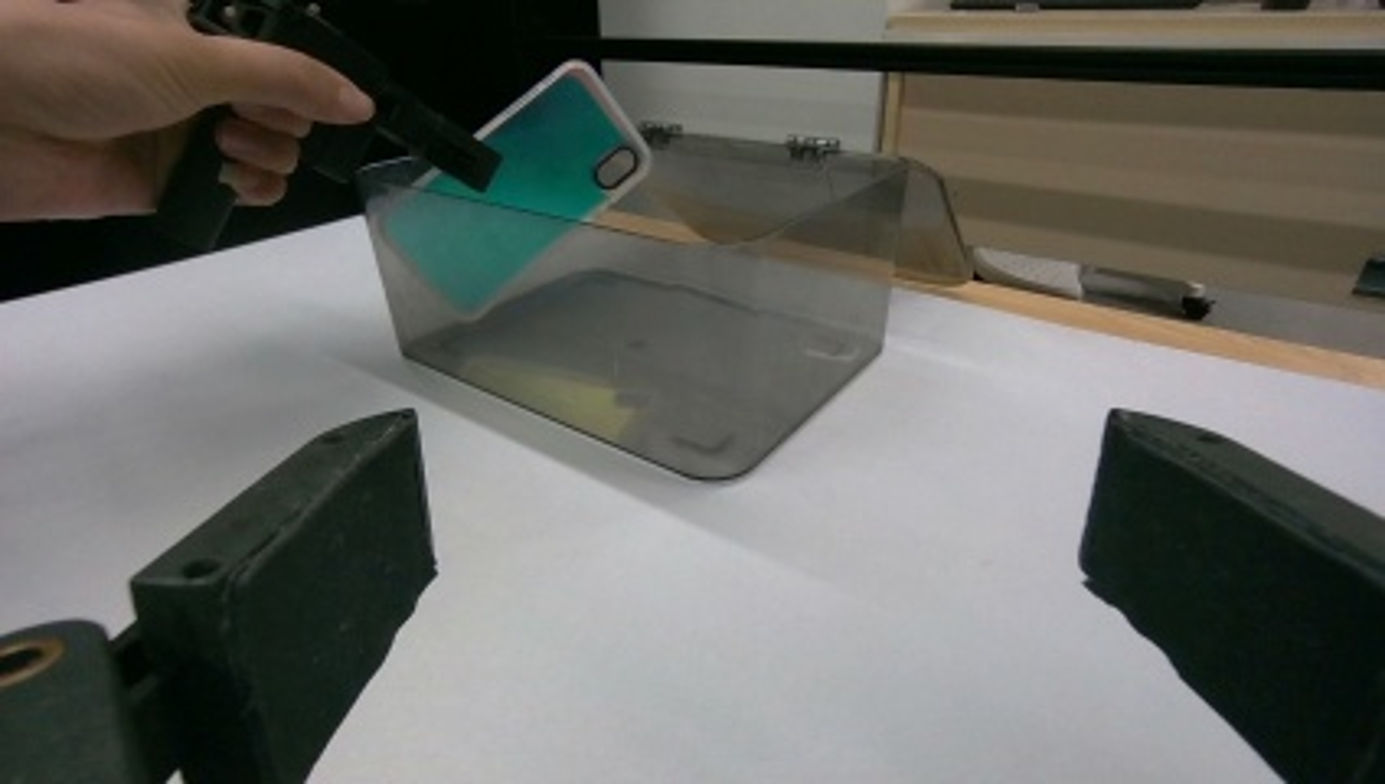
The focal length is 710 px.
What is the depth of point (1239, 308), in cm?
176.4
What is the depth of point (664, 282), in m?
0.246
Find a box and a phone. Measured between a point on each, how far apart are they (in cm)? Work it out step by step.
Box: at (671, 321), depth ≈ 25.2 cm
Phone: at (468, 236), depth ≈ 30.1 cm
Difference across the image ≈ 9.6 cm
Depth difference = 30.1 - 25.2 = 4.9 cm
Total distance = √(difference across the image² + depth difference²) = √(9.6² + 4.9²) = 10.8 cm
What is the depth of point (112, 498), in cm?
28.2
